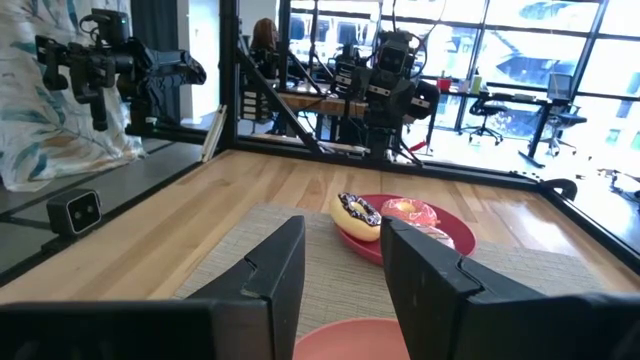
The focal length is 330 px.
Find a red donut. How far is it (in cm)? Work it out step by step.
Pixel: (407, 209)
Endpoints: (385, 202), (436, 219)
Apparent span = √((436 - 385)² + (219 - 202)²) = 54 px
Actual span ≈ 7.9 cm
Depth = focal length · actual span / apparent span = 330 · 7.9 / 54 = 48.3 cm
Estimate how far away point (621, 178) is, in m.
3.213
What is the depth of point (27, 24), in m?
2.159
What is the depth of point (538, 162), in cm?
342.3
